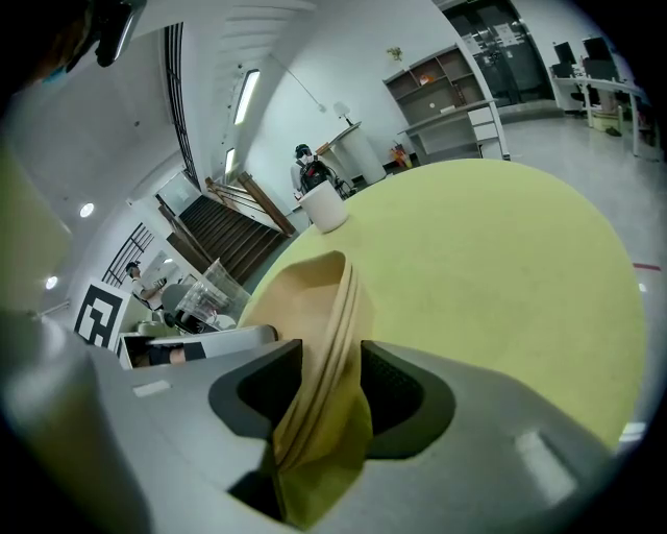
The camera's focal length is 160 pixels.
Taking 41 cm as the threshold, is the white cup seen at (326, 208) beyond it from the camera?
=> no
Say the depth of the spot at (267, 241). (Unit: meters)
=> Close to 2.623 m.
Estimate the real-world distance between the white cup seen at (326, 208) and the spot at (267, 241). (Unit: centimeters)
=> It comes to 256.9 cm.
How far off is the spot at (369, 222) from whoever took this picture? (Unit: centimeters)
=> Approximately 26.9 cm.
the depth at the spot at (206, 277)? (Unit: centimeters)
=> About 21.7 cm.
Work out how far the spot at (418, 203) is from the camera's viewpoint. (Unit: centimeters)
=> Maybe 21.9 cm.
